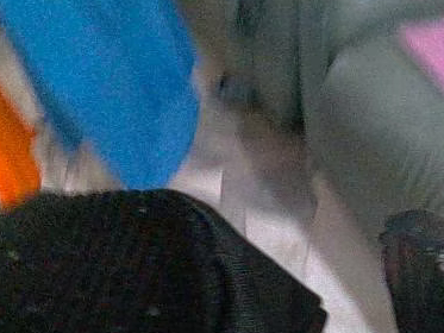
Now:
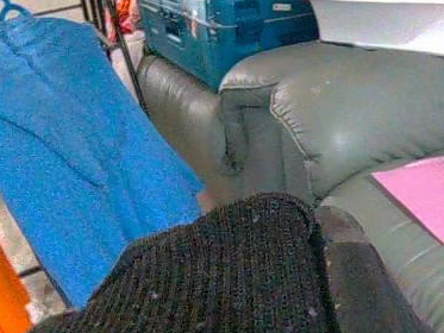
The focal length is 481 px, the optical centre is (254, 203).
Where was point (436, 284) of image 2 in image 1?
out of view
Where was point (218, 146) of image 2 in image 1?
[232, 1]
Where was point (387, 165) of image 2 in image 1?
[413, 20]
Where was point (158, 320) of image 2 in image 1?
on the gripper
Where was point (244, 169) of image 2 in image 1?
[259, 27]
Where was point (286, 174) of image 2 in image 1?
[303, 29]
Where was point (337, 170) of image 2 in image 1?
[358, 21]
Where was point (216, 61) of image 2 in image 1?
out of view
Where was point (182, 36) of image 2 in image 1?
out of view
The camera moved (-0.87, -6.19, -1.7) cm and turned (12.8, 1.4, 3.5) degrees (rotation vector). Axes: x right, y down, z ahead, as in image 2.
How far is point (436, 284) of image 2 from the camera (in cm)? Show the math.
Match in image 1: out of view, so can't triangulate
Depth by eye ~ 63.7 cm
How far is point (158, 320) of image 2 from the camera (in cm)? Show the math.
Match in image 1: it moves with the camera, so can't triangulate
Depth by eye ~ 6.9 cm
